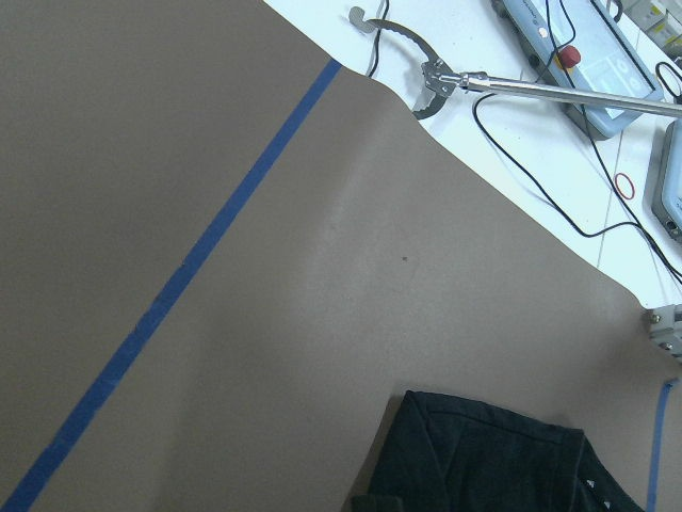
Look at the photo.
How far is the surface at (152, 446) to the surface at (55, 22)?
Approximately 25.6 cm.

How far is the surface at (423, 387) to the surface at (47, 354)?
Approximately 22.4 cm.

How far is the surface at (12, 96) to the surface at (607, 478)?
Approximately 47.7 cm.

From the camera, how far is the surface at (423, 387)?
Approximately 33.6 cm.

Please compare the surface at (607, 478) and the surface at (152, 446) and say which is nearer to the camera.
The surface at (152, 446).

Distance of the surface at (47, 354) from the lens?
Approximately 24.3 cm.

